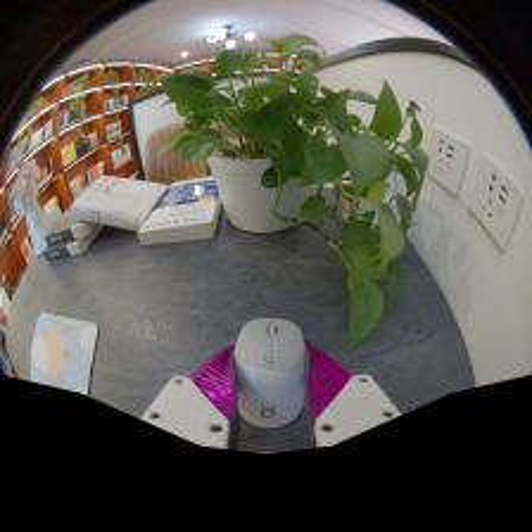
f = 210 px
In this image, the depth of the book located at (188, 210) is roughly thirty-four centimetres.
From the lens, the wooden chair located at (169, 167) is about one hundred seven centimetres away.
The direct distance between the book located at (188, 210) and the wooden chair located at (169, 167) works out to ninety-nine centimetres.
